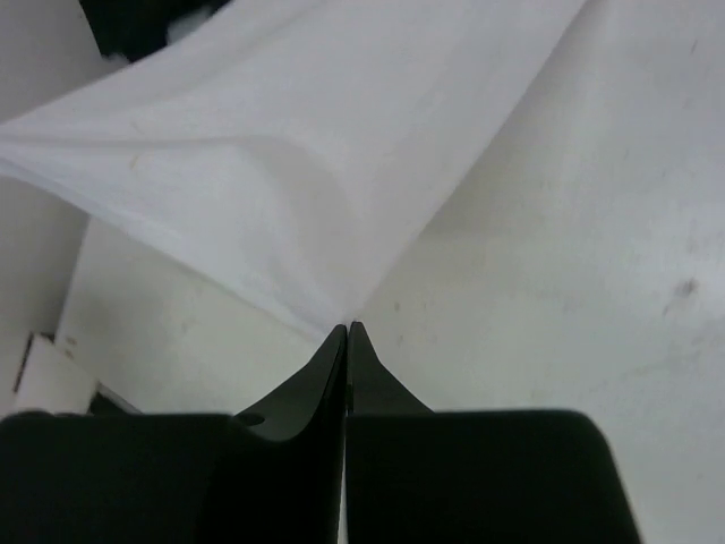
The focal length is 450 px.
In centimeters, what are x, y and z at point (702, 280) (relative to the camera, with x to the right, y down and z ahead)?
(21.4, 0.3, 27.8)

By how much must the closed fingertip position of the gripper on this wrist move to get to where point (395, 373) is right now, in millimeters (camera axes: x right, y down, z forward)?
(32, 63, 228)

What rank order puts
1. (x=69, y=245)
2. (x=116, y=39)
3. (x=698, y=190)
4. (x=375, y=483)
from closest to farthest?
(x=375, y=483) < (x=698, y=190) < (x=116, y=39) < (x=69, y=245)

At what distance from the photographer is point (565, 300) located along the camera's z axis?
31.8 centimetres

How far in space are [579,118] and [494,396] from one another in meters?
0.219

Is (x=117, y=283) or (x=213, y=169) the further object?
(x=117, y=283)

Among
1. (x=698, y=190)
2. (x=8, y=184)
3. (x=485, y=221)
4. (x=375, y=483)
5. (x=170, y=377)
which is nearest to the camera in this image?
(x=375, y=483)

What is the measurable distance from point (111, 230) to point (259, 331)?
1.144 feet

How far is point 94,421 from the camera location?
0.112 ft

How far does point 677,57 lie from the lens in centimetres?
30.8

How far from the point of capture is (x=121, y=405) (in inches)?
22.43

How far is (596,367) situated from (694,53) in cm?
22.6

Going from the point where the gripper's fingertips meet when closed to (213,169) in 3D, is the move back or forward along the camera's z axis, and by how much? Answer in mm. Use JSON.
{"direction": "forward", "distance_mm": 143}

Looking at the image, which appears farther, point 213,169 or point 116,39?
point 116,39

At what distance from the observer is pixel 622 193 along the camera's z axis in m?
0.311

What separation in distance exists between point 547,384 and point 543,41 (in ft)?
0.873

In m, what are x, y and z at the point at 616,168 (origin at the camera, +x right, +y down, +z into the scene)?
(0.180, -0.077, 0.315)

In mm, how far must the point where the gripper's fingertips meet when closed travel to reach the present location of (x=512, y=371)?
219

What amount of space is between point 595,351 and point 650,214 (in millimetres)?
100

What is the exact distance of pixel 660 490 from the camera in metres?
0.271

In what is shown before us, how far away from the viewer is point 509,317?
1.103 ft

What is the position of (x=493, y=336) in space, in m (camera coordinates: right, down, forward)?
(0.098, 0.046, 0.340)

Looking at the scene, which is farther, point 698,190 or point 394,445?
point 698,190

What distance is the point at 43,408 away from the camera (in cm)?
65.6

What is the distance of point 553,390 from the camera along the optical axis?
31.2 cm

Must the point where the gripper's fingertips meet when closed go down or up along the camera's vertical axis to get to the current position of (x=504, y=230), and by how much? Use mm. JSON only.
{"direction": "up", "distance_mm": 55}

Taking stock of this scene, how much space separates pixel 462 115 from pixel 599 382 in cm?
22.2
